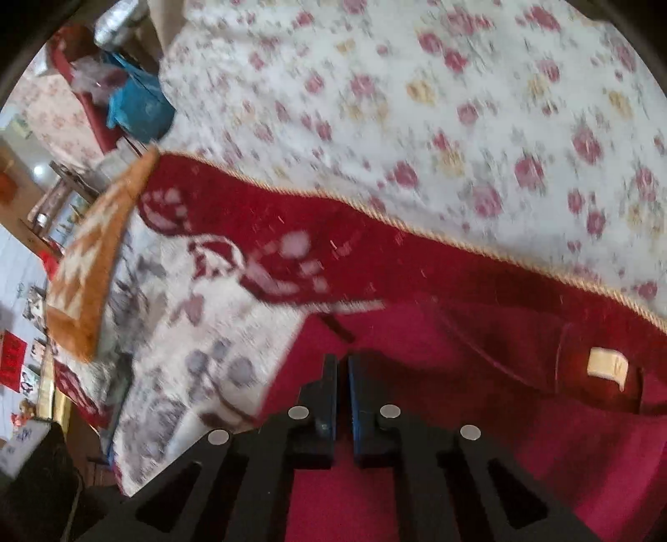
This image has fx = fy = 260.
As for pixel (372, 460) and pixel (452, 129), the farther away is pixel (452, 129).
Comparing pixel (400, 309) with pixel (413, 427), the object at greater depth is pixel (400, 309).
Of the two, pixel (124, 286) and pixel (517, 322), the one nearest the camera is pixel (517, 322).
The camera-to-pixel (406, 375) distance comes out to 13.3 cm.
